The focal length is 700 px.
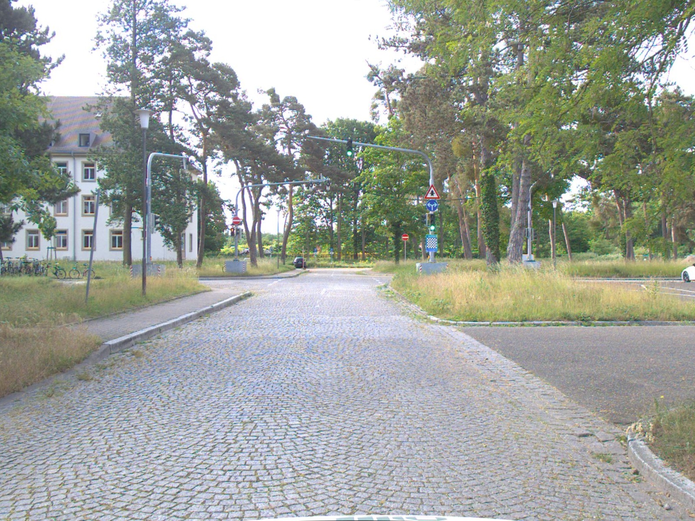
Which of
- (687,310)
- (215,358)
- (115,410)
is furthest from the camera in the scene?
(687,310)

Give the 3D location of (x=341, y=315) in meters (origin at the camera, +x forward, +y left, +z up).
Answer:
(17.98, 0.17, -1.35)

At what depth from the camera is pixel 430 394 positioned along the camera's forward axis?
7.82m

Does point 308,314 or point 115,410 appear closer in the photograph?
point 115,410

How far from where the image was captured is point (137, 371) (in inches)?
373

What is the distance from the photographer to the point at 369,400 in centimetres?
739

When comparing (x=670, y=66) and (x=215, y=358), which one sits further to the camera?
(x=215, y=358)

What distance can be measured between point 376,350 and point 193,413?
15.9 feet

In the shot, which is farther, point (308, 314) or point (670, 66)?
point (308, 314)

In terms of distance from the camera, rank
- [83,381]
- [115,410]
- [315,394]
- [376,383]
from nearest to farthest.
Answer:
[115,410], [315,394], [376,383], [83,381]

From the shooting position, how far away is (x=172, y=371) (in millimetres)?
9435

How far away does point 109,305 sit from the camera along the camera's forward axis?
1755 centimetres

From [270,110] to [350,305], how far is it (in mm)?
59107

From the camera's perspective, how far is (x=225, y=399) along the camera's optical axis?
747 centimetres

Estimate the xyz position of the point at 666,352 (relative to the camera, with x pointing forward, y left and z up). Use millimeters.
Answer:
(10924, -4992, -1371)

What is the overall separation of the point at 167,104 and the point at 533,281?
1561 inches

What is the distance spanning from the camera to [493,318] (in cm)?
1651

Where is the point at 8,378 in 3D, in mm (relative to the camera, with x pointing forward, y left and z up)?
(8294, 3990, -1324)

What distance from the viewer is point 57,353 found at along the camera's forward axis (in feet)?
32.0

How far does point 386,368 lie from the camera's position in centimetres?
951

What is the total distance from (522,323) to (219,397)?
10138 millimetres

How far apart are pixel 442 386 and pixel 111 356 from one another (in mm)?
5675

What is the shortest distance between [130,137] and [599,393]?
45640mm
